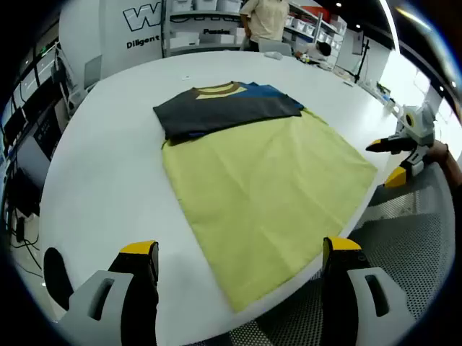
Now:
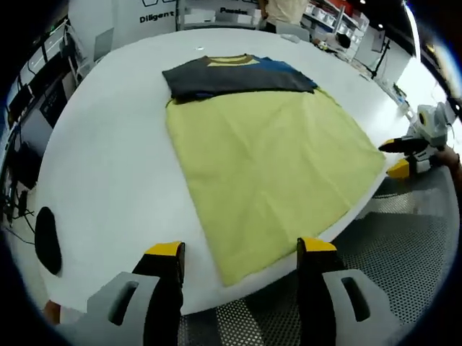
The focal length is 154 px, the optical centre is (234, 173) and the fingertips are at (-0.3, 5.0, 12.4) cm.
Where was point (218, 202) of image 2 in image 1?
[220, 241]
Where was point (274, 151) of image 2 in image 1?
[266, 184]
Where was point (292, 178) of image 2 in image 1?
[285, 208]
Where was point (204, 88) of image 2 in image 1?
[196, 127]
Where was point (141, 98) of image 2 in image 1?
[137, 138]
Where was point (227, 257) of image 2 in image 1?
[235, 288]
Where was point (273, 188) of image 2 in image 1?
[269, 221]
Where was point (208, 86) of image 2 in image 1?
[199, 125]
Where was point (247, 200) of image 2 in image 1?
[246, 235]
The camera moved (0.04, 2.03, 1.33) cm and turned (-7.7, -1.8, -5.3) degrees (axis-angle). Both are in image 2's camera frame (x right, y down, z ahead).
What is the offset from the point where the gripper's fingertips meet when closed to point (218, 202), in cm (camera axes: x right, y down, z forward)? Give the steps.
In image 1: (220, 241)
Lens distortion: too large to triangulate
Estimated depth: about 13.9 cm
Right of the camera: about -1.5 cm
Down from the camera: about 2.8 cm
From the fingertips = (right, down, depth) - fingertips = (-1.5, 2.8, 13.9) - (-0.3, 5.0, 12.4) = (-1.2, -2.2, 1.5) cm
Would closing now pinch that exact spot? no
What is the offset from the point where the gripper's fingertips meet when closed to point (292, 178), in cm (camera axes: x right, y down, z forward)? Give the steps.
In image 1: (285, 208)
Lens distortion: too large to triangulate
Estimated depth: about 15.9 cm
Right of the camera: about 6.3 cm
Down from the camera: about 0.6 cm
From the fingertips = (right, down, depth) - fingertips = (6.3, 0.6, 15.9) - (-0.3, 5.0, 12.4) = (6.6, -4.4, 3.5) cm
Would closing now pinch that exact spot? no
